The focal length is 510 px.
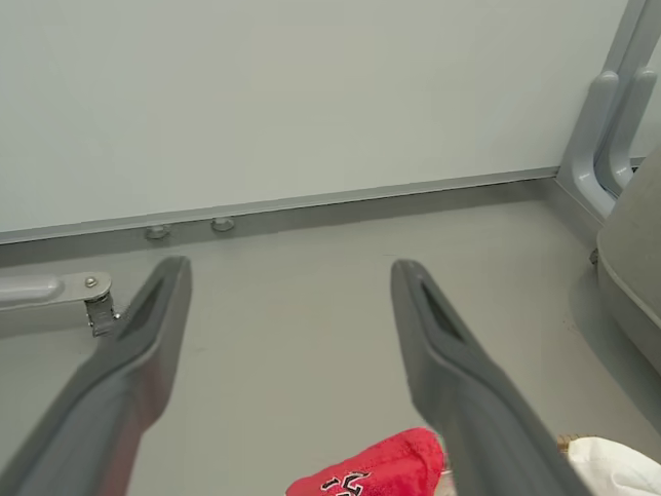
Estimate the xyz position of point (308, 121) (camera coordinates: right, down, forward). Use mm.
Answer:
(-28, -160, 638)

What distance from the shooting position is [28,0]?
0.46 meters

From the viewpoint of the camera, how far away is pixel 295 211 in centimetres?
80.0

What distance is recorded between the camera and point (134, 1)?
0.49 meters

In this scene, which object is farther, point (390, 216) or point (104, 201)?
point (390, 216)

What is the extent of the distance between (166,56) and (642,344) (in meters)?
0.59

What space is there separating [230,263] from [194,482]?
12.06 inches

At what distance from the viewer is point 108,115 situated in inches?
21.80

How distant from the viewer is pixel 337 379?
57.6 centimetres

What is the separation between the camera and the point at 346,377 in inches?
22.79

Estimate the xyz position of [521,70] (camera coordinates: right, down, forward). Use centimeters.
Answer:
(24.7, -23.1, 67.8)

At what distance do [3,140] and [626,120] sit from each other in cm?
83.2

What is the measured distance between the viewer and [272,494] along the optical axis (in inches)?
18.82

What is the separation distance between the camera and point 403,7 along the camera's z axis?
1.891 feet

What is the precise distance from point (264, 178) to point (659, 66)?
571mm

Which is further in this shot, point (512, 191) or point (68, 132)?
point (512, 191)

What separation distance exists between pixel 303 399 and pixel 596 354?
0.35 meters

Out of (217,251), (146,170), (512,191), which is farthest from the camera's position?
(512,191)

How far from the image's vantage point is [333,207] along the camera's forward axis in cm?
80.9

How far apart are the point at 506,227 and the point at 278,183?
0.35 m

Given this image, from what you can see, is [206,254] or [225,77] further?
[206,254]

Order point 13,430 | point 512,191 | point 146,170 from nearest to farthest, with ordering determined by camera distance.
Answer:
point 13,430
point 146,170
point 512,191

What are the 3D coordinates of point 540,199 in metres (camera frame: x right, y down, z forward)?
(0.336, -0.078, 0.846)
